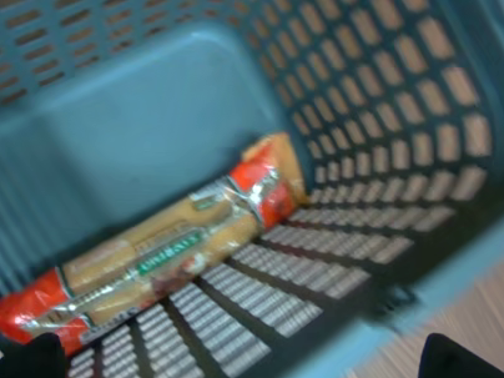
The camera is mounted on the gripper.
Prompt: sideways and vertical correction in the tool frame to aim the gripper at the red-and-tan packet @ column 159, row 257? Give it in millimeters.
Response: It's 70 mm left and 125 mm down in the gripper's frame.

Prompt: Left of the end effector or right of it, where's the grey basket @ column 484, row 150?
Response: Right, judging by the image.

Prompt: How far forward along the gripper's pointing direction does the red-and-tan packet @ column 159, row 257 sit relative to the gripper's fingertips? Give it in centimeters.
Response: 24.1 cm ahead.

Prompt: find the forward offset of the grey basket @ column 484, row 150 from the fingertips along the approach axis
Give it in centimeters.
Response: 18.7 cm ahead.

